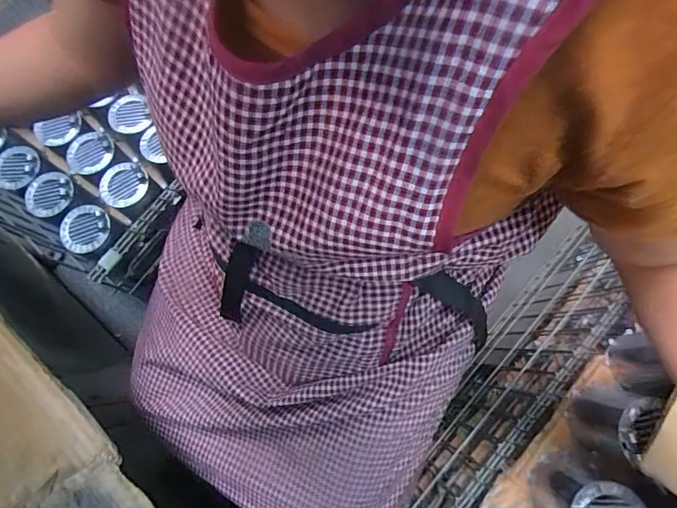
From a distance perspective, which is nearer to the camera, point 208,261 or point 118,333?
point 208,261

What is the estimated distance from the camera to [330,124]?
224mm

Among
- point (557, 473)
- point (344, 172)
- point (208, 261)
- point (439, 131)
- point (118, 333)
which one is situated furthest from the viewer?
point (118, 333)

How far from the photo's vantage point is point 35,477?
327 mm

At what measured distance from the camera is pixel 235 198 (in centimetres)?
25.2

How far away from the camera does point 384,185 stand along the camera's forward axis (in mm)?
211

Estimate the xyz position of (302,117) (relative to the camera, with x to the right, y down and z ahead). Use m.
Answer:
(-0.020, -0.075, 0.221)

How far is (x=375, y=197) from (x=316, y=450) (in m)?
0.373

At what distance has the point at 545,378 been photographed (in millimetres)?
721

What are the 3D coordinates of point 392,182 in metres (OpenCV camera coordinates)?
(0.027, -0.036, 0.208)

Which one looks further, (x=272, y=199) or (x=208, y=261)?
(x=208, y=261)

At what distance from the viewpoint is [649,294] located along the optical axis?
1.032ft

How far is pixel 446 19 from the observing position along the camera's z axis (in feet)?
0.543

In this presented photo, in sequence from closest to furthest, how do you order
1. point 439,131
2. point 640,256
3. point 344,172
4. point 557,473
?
point 439,131
point 344,172
point 640,256
point 557,473

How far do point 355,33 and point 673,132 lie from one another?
5.50 inches

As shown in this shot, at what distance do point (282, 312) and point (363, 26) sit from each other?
0.278 m

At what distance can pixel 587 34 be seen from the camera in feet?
0.495

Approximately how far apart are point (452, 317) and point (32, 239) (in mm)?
697

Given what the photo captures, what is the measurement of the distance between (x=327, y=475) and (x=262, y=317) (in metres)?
0.208

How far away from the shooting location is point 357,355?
16.10 inches

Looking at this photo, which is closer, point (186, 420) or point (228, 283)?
point (228, 283)

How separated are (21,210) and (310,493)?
26.28 inches

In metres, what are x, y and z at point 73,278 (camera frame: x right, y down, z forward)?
(-0.680, 0.062, 1.021)
